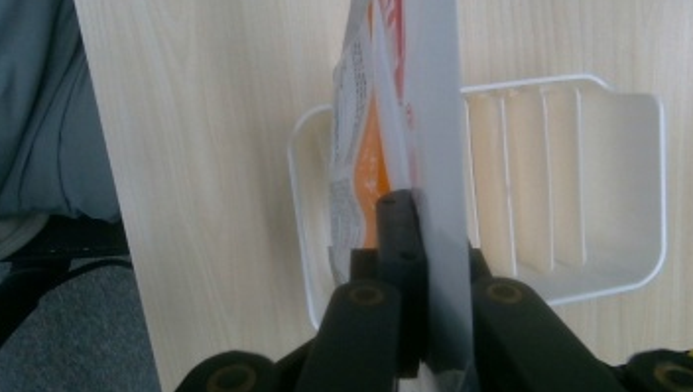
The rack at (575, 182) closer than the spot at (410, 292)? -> no
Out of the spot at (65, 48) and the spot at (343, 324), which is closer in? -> the spot at (343, 324)
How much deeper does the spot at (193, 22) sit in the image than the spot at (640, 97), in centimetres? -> ~4.4 cm
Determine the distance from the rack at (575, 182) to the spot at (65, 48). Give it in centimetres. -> ~42.5 cm
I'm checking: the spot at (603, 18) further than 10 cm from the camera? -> yes
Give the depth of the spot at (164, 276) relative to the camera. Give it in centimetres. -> ~33.4 cm
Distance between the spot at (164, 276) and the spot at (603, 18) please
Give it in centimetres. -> ~40.6 cm
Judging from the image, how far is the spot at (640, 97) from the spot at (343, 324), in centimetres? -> ~28.8 cm
